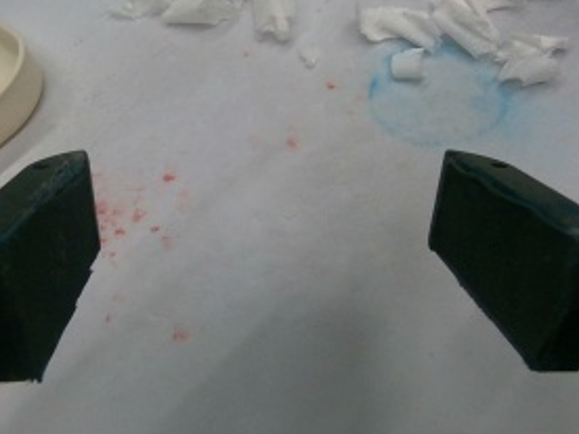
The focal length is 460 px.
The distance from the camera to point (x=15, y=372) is 70mm.
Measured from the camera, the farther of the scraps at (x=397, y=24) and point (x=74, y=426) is the scraps at (x=397, y=24).
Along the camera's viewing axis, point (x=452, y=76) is 166mm out.
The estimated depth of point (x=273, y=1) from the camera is 203mm.
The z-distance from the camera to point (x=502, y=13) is 178mm.
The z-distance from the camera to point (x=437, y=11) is 179mm.
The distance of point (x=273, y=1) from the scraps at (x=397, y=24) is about 58mm.
